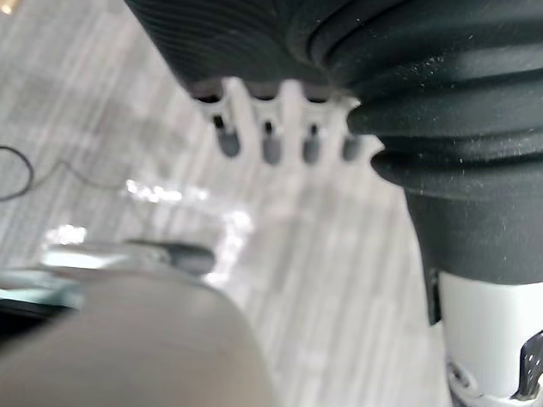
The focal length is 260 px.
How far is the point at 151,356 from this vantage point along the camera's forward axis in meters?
0.157

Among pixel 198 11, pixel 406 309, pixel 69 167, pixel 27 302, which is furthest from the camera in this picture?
pixel 406 309

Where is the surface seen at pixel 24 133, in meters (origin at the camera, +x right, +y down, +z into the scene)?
(-0.474, -0.134, 0.516)

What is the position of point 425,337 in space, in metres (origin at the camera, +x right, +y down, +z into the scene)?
(0.440, 0.384, 0.715)

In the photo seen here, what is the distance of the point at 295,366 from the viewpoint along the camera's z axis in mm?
592

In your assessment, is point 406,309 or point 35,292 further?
point 406,309

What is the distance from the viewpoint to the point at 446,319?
77 mm

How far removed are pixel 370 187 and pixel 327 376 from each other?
488 millimetres

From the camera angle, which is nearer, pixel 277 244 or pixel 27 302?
pixel 27 302

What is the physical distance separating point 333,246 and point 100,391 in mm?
571

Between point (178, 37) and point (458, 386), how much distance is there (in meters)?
0.139

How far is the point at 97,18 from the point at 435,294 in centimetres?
76.8

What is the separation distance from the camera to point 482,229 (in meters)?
0.061

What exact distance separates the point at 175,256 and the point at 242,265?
0.142 metres

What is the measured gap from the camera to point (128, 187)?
0.542m

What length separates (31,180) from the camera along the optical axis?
1.664 ft

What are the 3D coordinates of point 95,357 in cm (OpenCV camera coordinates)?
(-9.8, 8.6, 14.5)

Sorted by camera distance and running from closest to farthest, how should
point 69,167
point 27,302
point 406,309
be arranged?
point 27,302
point 69,167
point 406,309

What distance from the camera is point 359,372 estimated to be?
643 mm

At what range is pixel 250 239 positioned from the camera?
1.924 ft

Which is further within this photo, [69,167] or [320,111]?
[69,167]

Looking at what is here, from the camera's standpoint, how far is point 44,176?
514mm
